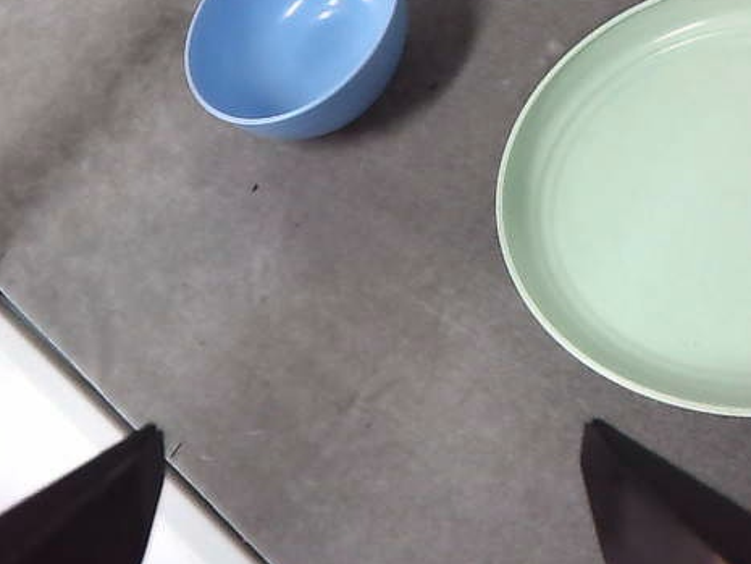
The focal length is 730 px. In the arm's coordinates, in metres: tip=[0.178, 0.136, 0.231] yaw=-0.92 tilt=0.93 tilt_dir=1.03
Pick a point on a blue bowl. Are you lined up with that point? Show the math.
Blue bowl: pixel (297, 25)
Where the gripper would land if lowered straight down: (603, 558)
Gap right in the image ≈ -0.141 m
Gap up in the image ≈ 0.317 m
Image right, in the arm's axes = (cos(yaw), sin(yaw)) = (cos(-0.92), sin(-0.92)) = (0.606, -0.796)
Image up, in the arm's axes = (-sin(yaw), cos(yaw)) = (0.796, 0.606)
Move = gap right · image right + gap up · image up = -0.141 · (0.606, -0.796) + 0.317 · (0.796, 0.606) = (0.167, 0.304) m
Target = tip + move = (0.178, 0.136) + (0.167, 0.304) = (0.345, 0.440) m
Distance to move = √(0.167² + 0.304²) = 0.347 m
Lined up (within 0.02 m)? 0.347 ≥ 0.02, so no
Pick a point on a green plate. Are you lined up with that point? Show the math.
Green plate: pixel (708, 193)
Where the gripper would land if lowered straight down: (603, 558)
Gap right in the image ≈ 0.066 m
Gap up in the image ≈ 0.148 m
Image right, in the arm's axes = (cos(yaw), sin(yaw)) = (cos(-0.92), sin(-0.92)) = (0.606, -0.796)
Image up, in the arm's axes = (-sin(yaw), cos(yaw)) = (0.796, 0.606)
Move = gap right · image right + gap up · image up = 0.066 · (0.606, -0.796) + 0.148 · (0.796, 0.606) = (0.158, 0.037) m
Target = tip + move = (0.178, 0.136) + (0.158, 0.037) = (0.336, 0.173) m
Distance to move = √(0.158² + 0.037²) = 0.162 m
Lined up (within 0.02 m)? 0.162 ≥ 0.02, so no
